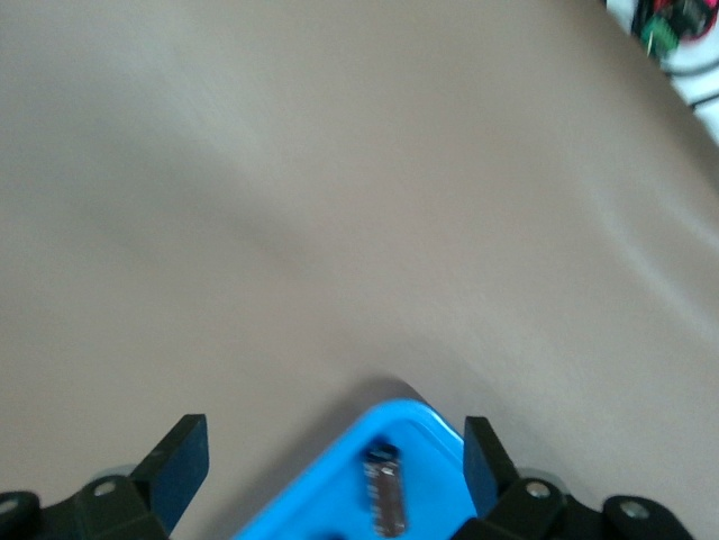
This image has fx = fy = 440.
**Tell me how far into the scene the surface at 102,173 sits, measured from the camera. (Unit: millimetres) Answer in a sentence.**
That's 320 mm.

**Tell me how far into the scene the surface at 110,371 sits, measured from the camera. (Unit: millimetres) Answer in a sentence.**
That's 332 mm.

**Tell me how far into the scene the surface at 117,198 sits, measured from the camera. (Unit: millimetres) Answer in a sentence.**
That's 322 mm.

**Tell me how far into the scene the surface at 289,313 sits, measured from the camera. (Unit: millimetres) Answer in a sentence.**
That's 336 mm.

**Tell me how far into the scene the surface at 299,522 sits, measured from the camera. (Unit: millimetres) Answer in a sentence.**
That's 348 mm.

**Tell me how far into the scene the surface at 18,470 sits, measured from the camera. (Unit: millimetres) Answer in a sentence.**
That's 334 mm.

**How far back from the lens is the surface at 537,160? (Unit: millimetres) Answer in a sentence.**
It's roughly 337 mm from the lens.

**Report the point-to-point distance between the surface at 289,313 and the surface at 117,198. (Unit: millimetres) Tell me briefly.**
153 mm or so.

